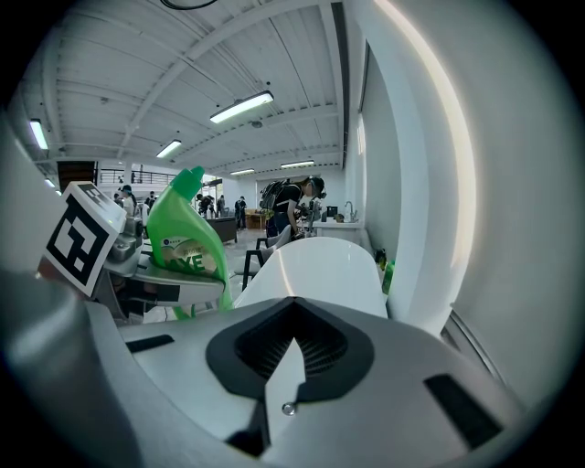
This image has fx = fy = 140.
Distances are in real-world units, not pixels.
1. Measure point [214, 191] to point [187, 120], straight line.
approximately 7.3 feet
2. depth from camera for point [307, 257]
approximately 3.0 feet
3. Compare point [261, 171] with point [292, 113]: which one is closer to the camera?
point [292, 113]
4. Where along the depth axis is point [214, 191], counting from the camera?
approximately 12.5 feet
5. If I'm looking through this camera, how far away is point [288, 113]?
approximately 7.1 feet
